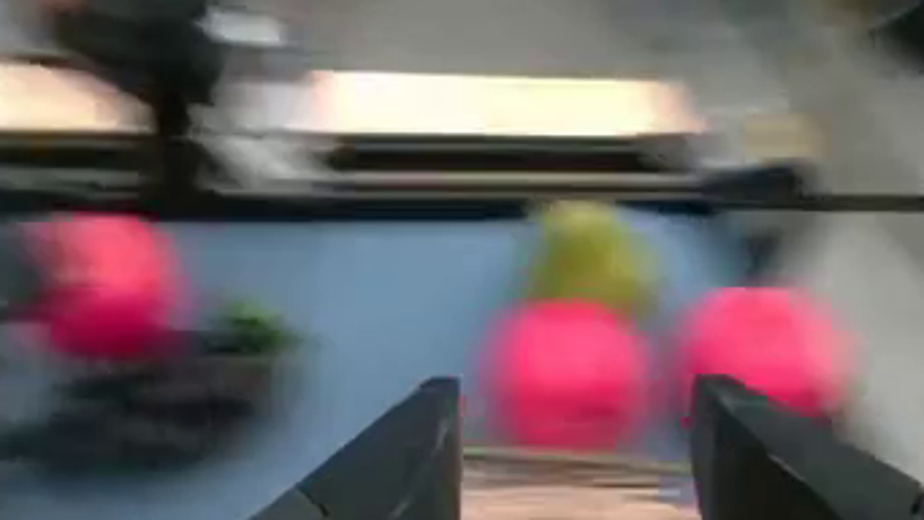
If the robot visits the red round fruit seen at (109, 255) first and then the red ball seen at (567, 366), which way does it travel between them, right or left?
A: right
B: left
A
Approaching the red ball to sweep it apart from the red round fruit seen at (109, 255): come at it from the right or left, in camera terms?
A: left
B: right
A
